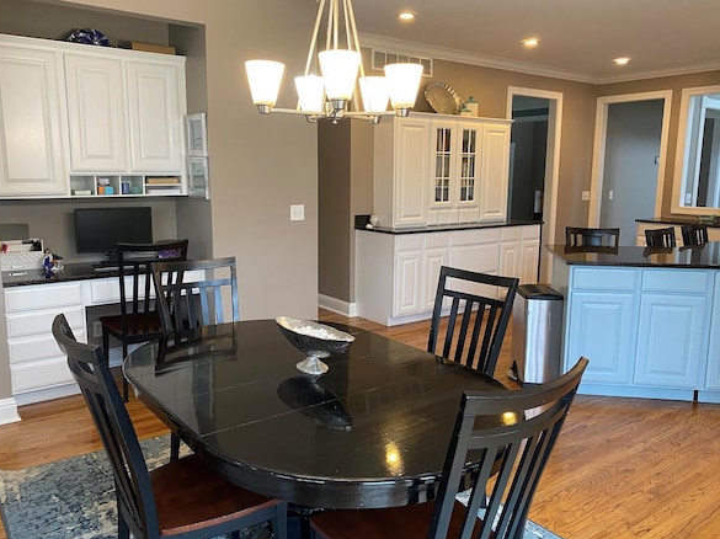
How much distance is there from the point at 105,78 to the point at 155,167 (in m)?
0.65

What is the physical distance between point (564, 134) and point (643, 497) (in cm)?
553

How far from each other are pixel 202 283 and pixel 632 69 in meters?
6.31

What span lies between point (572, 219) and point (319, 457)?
687 centimetres

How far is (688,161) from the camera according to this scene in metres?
6.78

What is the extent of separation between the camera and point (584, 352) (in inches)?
145

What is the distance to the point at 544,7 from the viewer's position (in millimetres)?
4275

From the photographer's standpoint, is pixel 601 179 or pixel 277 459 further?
pixel 601 179

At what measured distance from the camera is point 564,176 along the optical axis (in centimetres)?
727

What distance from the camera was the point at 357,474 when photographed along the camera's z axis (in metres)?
1.34

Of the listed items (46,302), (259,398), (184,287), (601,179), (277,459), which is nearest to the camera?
(277,459)

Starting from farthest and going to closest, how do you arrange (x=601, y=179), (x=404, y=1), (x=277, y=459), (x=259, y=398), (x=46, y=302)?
(x=601, y=179), (x=404, y=1), (x=46, y=302), (x=259, y=398), (x=277, y=459)

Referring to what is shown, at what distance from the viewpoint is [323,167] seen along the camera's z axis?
5737 millimetres

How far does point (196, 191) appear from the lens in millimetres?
3923

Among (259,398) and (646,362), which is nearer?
(259,398)

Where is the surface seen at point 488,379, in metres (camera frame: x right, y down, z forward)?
(0.45, 0.39, 1.98)

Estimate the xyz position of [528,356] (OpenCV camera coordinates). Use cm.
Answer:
(114, 59, 381)

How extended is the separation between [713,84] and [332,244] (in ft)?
15.5

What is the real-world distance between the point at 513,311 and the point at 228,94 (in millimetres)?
2483

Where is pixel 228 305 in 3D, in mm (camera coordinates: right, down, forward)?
(-930, 256, 3960)

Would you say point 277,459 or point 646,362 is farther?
point 646,362

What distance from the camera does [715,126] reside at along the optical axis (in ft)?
24.9

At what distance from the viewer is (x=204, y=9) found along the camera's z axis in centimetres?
359
